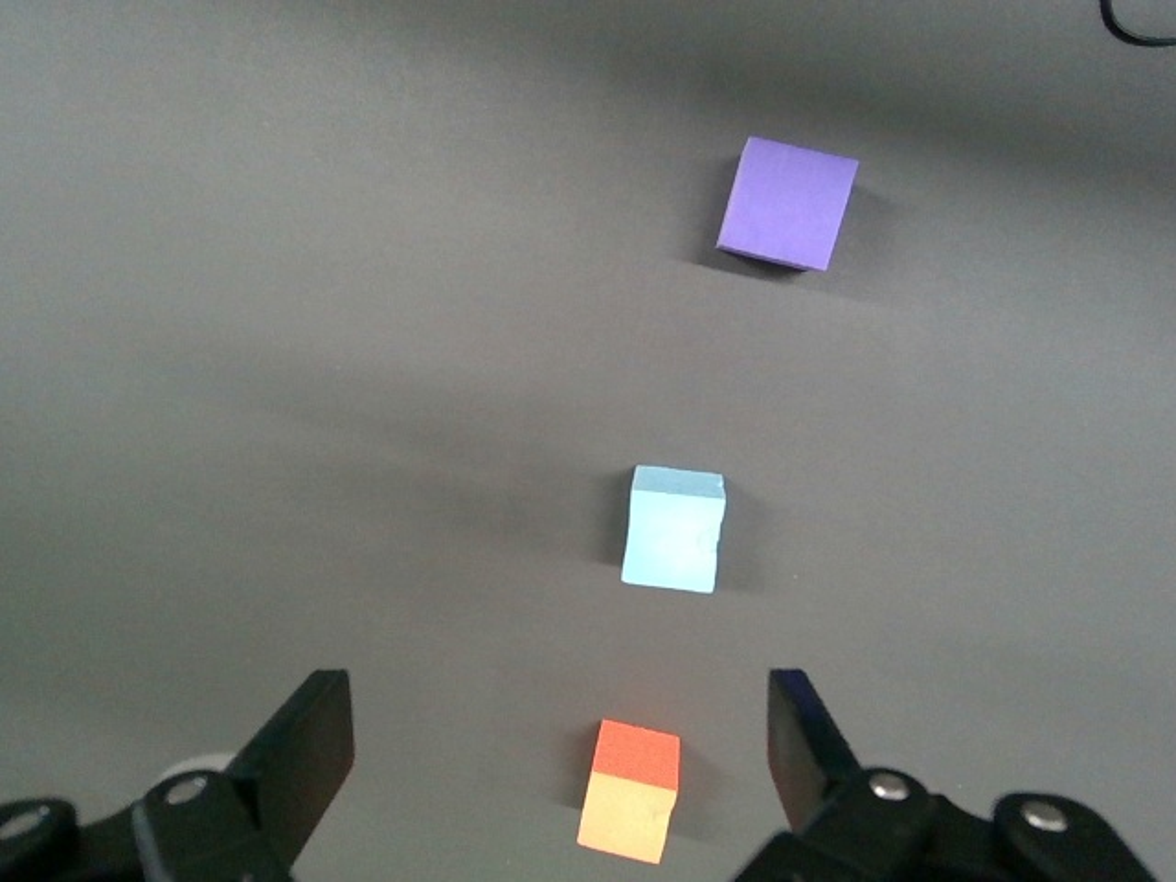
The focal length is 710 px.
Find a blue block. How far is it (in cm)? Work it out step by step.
Location: (675, 506)
Opposite edges: (629, 523), (718, 534)
Apparent size = sqrt((718 - 629)^2 + (534 - 523)^2) = 90 px
True size ≈ 5.5 cm
Depth = focal length * true size / apparent size = 710 * 5.5 / 90 = 43.4 cm
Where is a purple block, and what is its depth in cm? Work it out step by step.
Location: (791, 193)
Opposite edges: (772, 261), (802, 149)
Apparent size = sqrt((802 - 772)^2 + (261 - 149)^2) = 116 px
True size ≈ 6.1 cm
Depth = focal length * true size / apparent size = 710 * 6.1 / 116 = 37.3 cm
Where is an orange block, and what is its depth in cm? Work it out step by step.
Location: (631, 798)
Opposite edges: (591, 782), (675, 802)
Apparent size = sqrt((675 - 591)^2 + (802 - 782)^2) = 86 px
True size ≈ 5.9 cm
Depth = focal length * true size / apparent size = 710 * 5.9 / 86 = 48.7 cm
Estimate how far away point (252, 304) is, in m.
0.505
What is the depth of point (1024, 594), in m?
0.477
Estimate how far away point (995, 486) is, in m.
0.464
